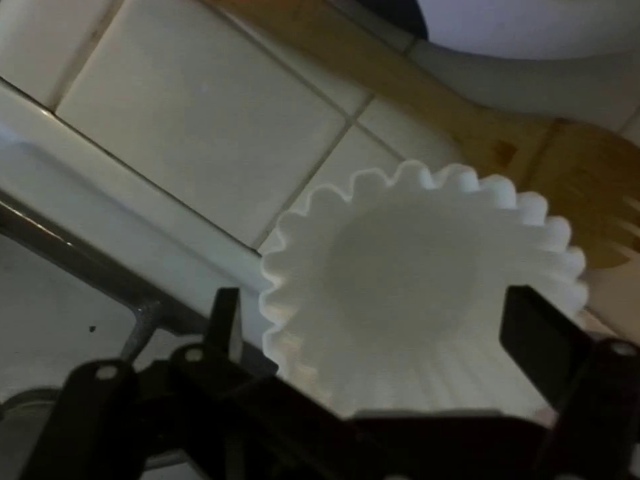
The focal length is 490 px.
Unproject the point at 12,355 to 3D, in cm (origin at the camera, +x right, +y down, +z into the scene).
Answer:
(-18.3, 6.9, 27.8)

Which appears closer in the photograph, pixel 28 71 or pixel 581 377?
pixel 581 377

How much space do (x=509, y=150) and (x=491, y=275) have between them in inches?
2.63

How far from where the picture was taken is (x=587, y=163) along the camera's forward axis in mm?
258

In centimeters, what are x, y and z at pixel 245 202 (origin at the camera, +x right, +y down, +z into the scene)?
(-3.8, -1.9, 24.1)

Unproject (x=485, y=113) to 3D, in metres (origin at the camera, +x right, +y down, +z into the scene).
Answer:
(0.079, -0.061, 0.242)

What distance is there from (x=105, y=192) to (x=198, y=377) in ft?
0.51

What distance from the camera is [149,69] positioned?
8.47 inches

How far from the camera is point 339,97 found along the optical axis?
23.3cm

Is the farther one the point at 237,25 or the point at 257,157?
the point at 257,157

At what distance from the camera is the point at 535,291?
0.503ft

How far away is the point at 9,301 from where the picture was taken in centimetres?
26.7

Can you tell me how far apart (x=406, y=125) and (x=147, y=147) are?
0.409 feet

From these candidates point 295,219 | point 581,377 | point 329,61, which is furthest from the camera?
point 329,61

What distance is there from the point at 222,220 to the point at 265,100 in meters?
0.06

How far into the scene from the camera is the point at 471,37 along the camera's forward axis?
0.675 feet

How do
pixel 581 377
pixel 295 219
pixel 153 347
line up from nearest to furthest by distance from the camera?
1. pixel 581 377
2. pixel 295 219
3. pixel 153 347

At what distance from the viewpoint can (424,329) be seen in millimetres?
233

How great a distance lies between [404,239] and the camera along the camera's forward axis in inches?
8.88

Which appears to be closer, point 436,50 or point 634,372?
point 634,372

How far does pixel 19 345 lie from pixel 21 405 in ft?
0.11

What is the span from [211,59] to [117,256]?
109 millimetres

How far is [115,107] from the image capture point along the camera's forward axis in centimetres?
21.8
